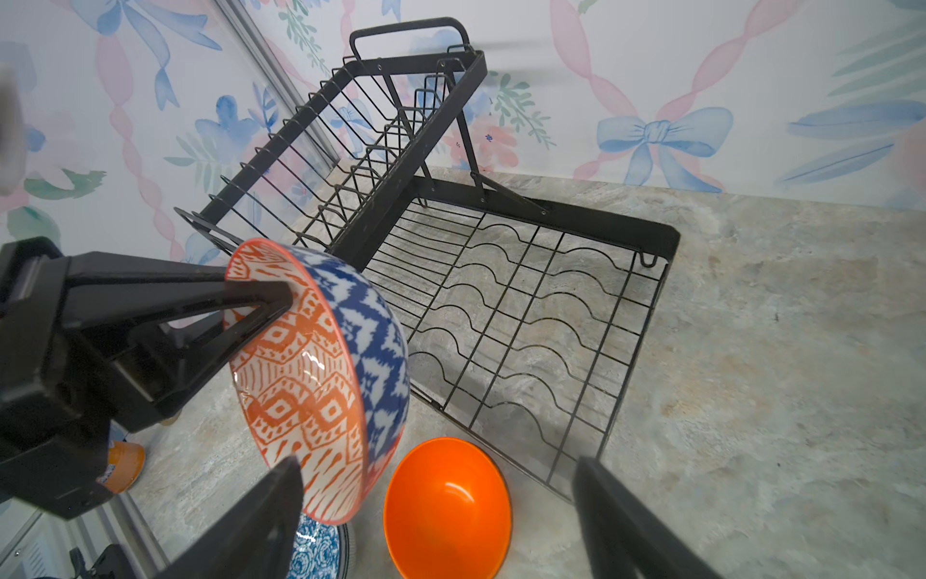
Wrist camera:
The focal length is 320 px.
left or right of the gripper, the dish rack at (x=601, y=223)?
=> right
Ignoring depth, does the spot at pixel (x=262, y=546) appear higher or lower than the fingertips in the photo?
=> lower
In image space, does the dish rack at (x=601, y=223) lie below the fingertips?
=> no
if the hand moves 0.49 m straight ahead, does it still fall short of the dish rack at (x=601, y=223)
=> no
